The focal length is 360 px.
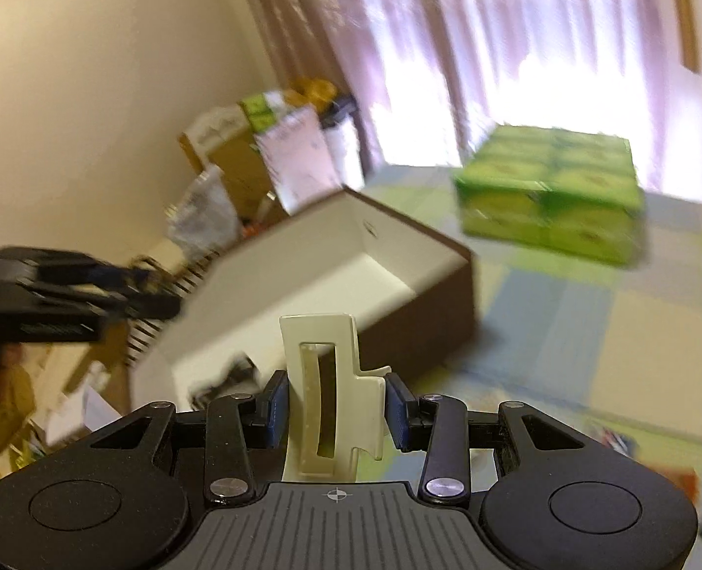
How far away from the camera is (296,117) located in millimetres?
1289

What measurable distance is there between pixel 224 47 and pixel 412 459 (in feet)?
6.82

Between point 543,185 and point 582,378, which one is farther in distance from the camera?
point 543,185

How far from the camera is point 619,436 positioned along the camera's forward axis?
8.86 inches

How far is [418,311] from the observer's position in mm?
300

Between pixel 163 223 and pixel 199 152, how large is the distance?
487 mm

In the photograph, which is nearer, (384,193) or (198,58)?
(384,193)

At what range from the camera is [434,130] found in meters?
1.51

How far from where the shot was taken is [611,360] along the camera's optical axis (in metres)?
0.30

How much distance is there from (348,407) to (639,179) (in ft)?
1.56

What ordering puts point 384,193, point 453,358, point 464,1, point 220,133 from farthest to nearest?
point 220,133 → point 464,1 → point 384,193 → point 453,358

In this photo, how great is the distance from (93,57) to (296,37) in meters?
1.00

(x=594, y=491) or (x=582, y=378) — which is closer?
(x=594, y=491)

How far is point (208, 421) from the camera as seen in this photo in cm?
7.9

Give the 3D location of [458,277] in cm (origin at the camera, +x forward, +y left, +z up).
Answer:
(30.9, -9.3, 0.6)

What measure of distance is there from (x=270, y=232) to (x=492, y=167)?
0.31 metres

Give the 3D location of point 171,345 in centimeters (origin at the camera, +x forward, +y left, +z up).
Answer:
(45.5, 24.2, -8.2)

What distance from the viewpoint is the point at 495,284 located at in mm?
433

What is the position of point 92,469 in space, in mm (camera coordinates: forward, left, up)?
(50, 48, -35)

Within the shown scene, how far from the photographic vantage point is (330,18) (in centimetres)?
137.2

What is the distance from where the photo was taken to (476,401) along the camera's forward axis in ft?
1.07

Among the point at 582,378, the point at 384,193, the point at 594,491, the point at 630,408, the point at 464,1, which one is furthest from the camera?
the point at 464,1

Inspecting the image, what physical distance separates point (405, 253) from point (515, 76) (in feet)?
4.05
